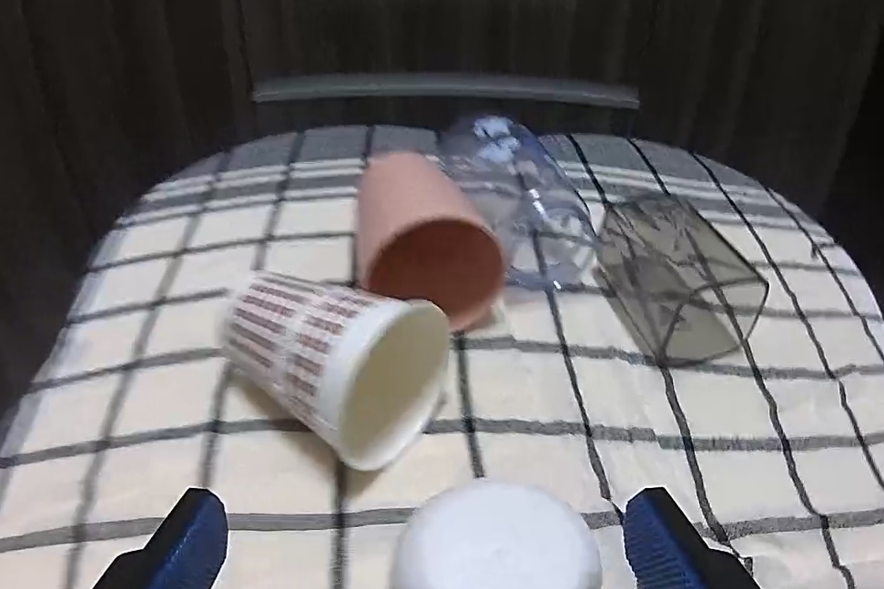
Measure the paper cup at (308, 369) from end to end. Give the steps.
Actual size ≈ 10.3 cm
Endpoints: (226, 354), (439, 394)
Apparent size = √((439 − 226)² + (394 − 354)²) = 217 px
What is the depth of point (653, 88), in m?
0.75
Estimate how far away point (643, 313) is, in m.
0.29
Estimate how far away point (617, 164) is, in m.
0.46
